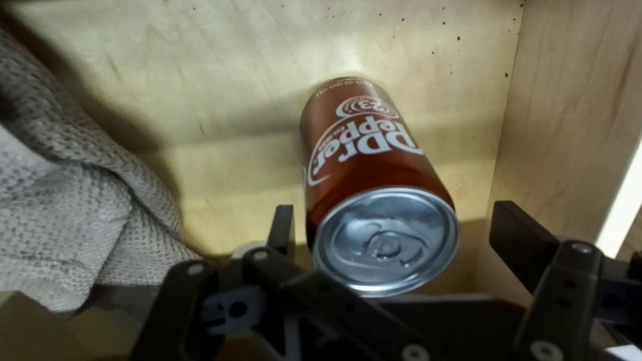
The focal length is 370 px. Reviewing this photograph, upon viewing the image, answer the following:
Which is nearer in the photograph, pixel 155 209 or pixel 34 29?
pixel 34 29

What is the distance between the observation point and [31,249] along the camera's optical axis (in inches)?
8.20

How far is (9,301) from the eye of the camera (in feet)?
0.814

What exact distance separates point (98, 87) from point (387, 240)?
0.169 m

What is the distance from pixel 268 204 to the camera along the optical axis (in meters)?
0.246

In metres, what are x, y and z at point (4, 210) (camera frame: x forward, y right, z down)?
(0.193, -0.167, 0.016)

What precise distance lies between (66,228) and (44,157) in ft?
0.223

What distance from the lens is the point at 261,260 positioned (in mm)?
113

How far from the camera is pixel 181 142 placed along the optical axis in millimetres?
215

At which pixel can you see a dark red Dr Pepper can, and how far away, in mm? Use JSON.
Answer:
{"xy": [359, 146], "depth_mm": 142}

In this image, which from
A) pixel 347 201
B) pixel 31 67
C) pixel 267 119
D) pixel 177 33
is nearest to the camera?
pixel 347 201

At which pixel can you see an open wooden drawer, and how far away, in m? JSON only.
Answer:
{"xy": [225, 60], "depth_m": 0.190}

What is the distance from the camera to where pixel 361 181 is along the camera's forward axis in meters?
0.128

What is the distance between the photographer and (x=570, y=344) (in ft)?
0.232

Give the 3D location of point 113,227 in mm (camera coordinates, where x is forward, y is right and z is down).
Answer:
(205, -117, 26)

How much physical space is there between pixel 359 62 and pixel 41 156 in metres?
0.153

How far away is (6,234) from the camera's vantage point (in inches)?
7.81

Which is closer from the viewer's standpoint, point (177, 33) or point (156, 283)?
point (177, 33)

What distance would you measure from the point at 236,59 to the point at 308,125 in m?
0.051

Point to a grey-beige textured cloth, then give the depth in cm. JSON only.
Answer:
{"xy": [64, 210], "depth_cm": 19.4}
